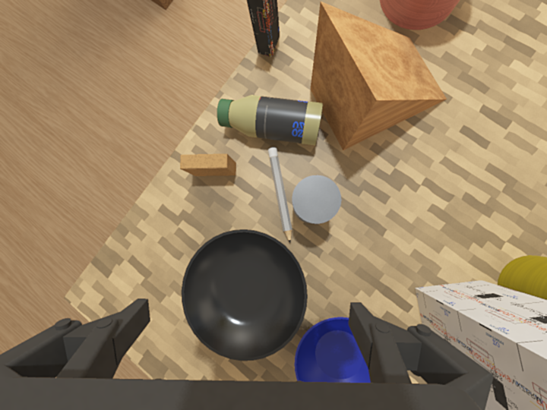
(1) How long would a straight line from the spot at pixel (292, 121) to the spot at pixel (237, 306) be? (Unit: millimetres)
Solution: Around 212 mm
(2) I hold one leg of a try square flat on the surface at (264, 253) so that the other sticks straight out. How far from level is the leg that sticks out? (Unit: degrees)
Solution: Around 57 degrees
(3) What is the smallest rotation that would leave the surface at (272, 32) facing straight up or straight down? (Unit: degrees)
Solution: Around 89 degrees
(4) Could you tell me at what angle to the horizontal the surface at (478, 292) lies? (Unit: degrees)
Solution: Around 90 degrees
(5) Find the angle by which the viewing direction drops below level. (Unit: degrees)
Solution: Around 83 degrees
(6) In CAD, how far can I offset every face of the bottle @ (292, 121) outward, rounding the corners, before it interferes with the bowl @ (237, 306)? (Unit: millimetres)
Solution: Around 103 mm
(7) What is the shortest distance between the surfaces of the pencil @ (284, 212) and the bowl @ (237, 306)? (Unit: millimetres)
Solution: Around 17 mm
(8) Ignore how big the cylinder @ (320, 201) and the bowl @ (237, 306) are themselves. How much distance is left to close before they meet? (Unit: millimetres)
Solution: Around 31 mm
